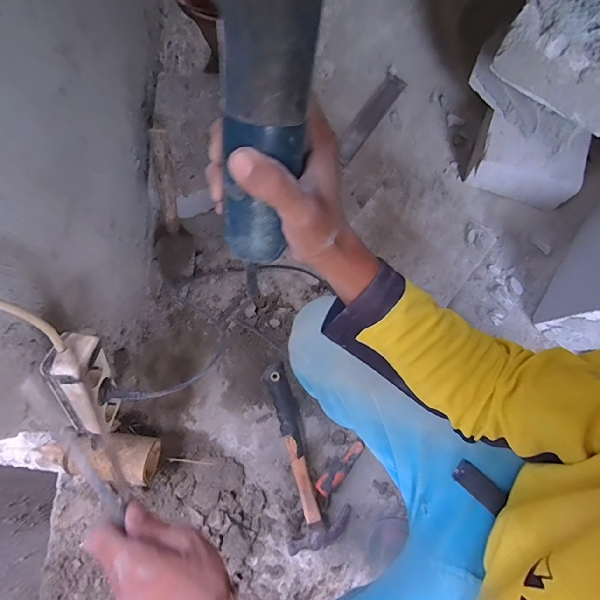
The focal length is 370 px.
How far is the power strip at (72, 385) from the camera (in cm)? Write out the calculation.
Opposite edges: (62, 333), (98, 435)
Actual span ≈ 13.9 cm
Span in the image = √((98 - 62)² + (435 - 333)²) = 108 px
Depth = focal length × actual span / span in the image = 370 × 13.9 / 108 = 47.6 cm
